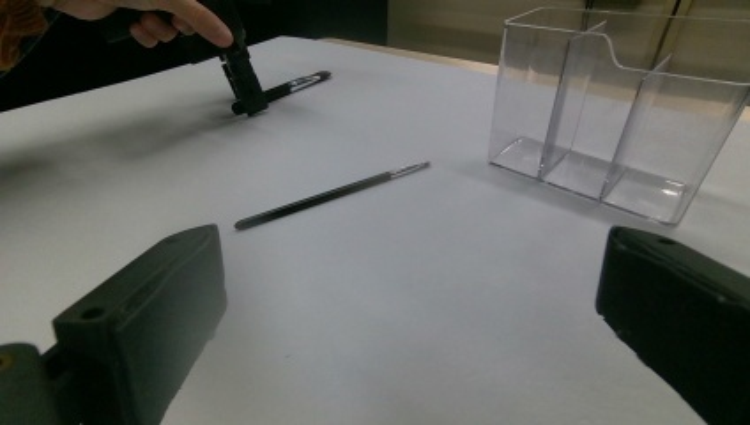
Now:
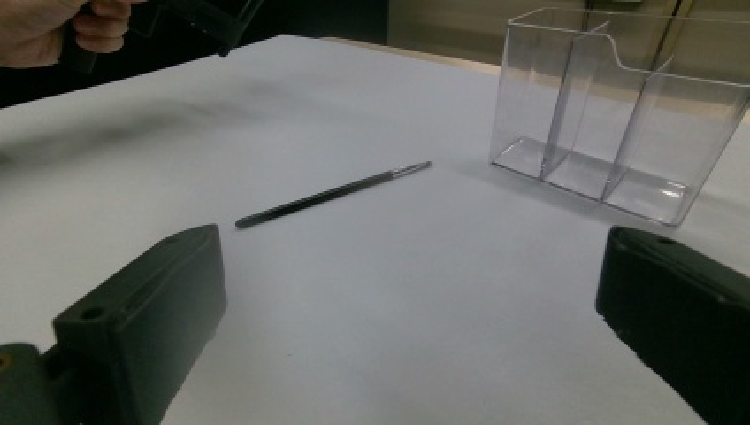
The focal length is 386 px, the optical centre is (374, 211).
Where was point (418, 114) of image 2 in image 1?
[417, 114]
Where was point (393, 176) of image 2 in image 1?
[392, 176]
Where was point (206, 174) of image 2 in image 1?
[205, 176]
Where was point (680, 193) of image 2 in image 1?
[678, 192]
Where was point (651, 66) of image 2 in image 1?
[651, 64]
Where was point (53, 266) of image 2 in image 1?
[54, 268]
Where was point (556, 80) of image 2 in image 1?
[554, 80]
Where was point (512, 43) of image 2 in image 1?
[509, 43]
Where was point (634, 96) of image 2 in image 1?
[631, 95]
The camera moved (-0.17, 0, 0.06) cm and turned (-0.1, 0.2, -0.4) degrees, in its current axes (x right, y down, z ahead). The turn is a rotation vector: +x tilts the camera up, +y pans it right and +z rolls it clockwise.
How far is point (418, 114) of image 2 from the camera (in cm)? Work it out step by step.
In image 1: (417, 114)
Lens distortion: small
Corrected for the turn = (417, 114) rotated by (0.1, -0.2, 0.4) degrees = (416, 114)
Shift in x = 416 - 418 = -2 px, too small to triangulate
Estimated depth ~ 37.6 cm
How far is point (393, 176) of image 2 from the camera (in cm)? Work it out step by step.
In image 1: (392, 176)
Lens distortion: small
Corrected for the turn = (392, 176) rotated by (0.1, -0.2, 0.4) degrees = (391, 175)
Shift in x = 391 - 393 = -2 px, too small to triangulate
Estimated depth ~ 28.6 cm
